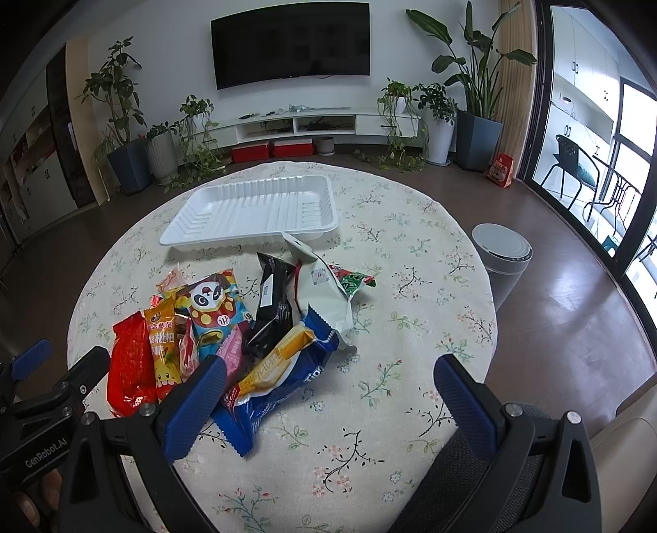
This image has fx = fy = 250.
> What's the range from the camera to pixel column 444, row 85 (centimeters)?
Around 145.2 cm
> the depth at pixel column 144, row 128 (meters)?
Around 1.463 m
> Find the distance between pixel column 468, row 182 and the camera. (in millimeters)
Around 1592 mm
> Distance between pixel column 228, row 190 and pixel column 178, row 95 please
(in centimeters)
Around 203.2 cm
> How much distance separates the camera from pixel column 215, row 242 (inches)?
Around 12.5 in
